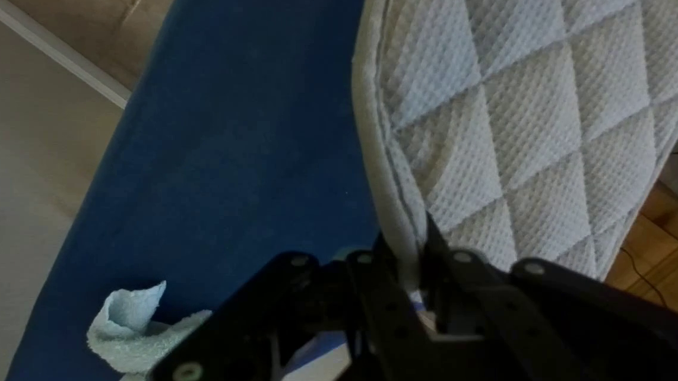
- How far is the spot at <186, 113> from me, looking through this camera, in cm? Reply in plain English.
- Measured from the camera, the spot at <186, 113> is 31.5 cm away.
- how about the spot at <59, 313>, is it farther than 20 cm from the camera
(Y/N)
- Y.
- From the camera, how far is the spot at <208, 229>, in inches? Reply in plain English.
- The spot at <208, 229> sits 14.0 in from the camera.
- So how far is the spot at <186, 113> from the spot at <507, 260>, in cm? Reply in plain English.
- The distance of the spot at <186, 113> from the spot at <507, 260> is about 23.6 cm.
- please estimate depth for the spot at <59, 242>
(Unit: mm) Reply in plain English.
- The range from the camera to the spot at <59, 242> is 678 mm.
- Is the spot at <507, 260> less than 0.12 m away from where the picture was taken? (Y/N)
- N.
